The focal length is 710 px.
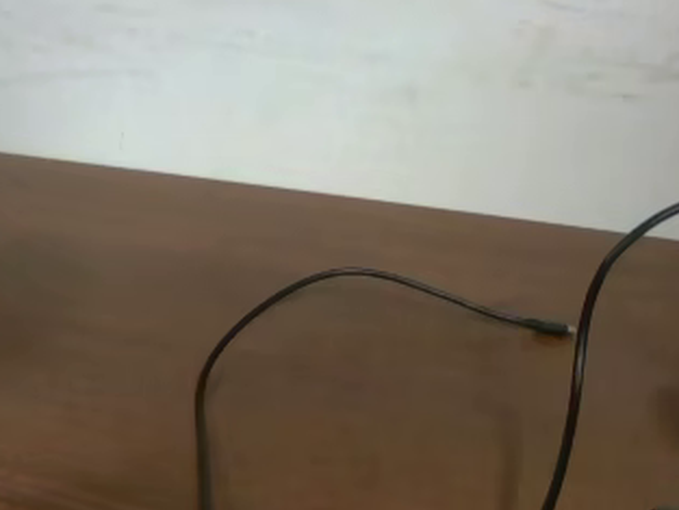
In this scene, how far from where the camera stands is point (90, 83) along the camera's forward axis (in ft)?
2.131

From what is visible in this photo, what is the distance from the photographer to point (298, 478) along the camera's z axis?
335 mm

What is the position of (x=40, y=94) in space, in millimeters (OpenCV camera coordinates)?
(-287, -154, 664)

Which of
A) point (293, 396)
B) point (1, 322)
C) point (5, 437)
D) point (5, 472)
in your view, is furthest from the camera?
point (1, 322)

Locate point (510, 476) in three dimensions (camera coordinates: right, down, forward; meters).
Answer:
(0.084, 0.109, 0.347)

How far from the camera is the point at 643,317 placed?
0.489 meters

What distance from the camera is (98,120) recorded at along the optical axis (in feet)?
2.180

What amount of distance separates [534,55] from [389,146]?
13.9 cm

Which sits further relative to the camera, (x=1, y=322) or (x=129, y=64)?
(x=129, y=64)

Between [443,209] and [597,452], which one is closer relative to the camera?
[597,452]

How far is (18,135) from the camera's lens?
27.10 inches

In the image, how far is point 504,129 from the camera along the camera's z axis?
1.959ft

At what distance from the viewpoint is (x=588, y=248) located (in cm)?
58.2

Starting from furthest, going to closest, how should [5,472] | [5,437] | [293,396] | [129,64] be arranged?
[129,64]
[293,396]
[5,437]
[5,472]

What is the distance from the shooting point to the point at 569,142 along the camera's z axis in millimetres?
592

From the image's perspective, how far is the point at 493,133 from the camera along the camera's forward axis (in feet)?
1.970

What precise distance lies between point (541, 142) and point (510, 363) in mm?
238

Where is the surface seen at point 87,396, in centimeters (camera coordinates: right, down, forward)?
(-13.8, 7.7, 37.7)

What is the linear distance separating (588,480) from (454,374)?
0.320 feet

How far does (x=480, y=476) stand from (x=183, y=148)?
1.427ft

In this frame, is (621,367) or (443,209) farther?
(443,209)

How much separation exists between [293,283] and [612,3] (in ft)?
1.040

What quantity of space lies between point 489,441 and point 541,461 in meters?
0.027
